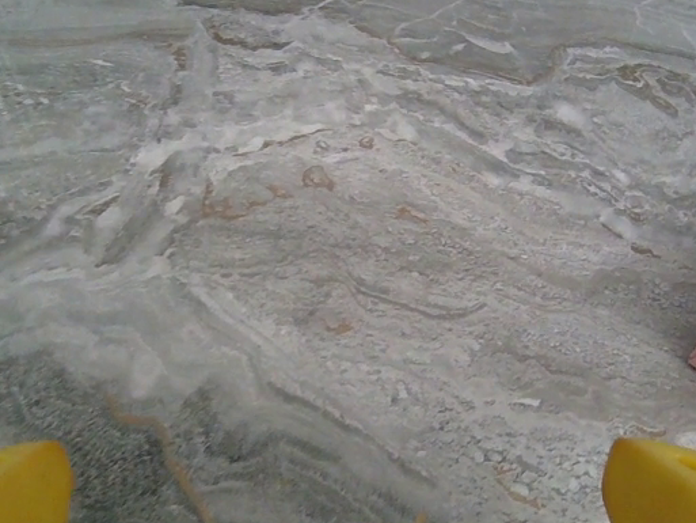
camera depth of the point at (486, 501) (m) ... 0.155
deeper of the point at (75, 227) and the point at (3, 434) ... point at (75, 227)
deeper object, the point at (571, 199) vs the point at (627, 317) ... point at (571, 199)
